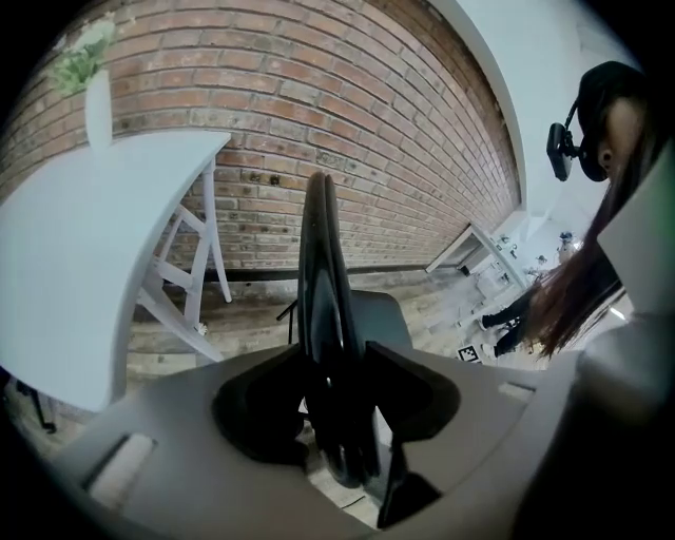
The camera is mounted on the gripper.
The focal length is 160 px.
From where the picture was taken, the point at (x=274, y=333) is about 74.8cm away.
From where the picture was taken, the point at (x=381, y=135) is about 49.1cm away.
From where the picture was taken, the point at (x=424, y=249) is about 137.5cm away.
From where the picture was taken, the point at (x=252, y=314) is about 76.4cm away.
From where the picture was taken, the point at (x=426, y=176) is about 71.1cm away.
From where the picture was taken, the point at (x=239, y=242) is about 66.7cm away.
